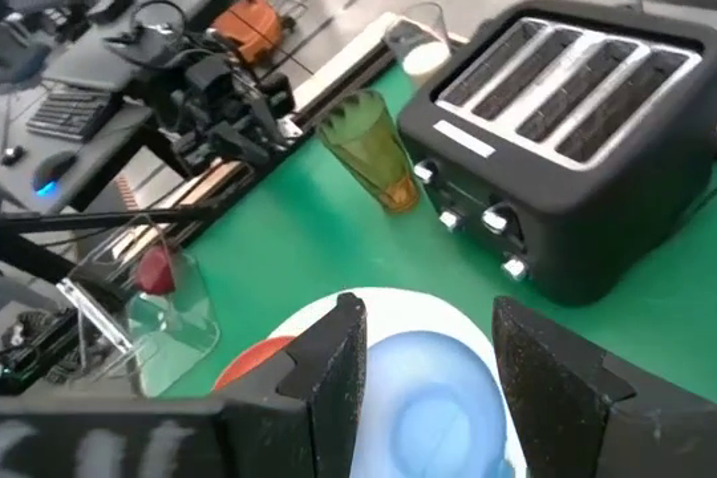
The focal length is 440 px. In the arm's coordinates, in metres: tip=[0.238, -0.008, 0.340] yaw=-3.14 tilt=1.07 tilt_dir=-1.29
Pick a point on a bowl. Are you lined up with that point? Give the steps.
Bowl: at (424, 397)
Going straight down, the gripper lands: below the image
Error right in the image: about -0.142 m
Error up in the image: about 0.091 m
Image right, in the arm's axes = (cos(yaw), sin(yaw)) = (cos(-3.14), sin(-3.14)) = (-1.000, -0.002)
Image up, in the arm's axes = (-sin(yaw), cos(yaw)) = (0.002, -1.000)
Move = error right * image right + error up * image up = -0.142 * (-1.000, -0.002) + 0.091 * (0.002, -1.000) = (0.142, -0.091) m
New position = tip + move = (0.238, -0.008) + (0.142, -0.091) = (0.380, -0.099) m
Length of the move = sqrt(0.142^2 + (-0.091)^2) = 0.169 m
Lined up (within 0.02 m)? 0.169 >= 0.02, so no
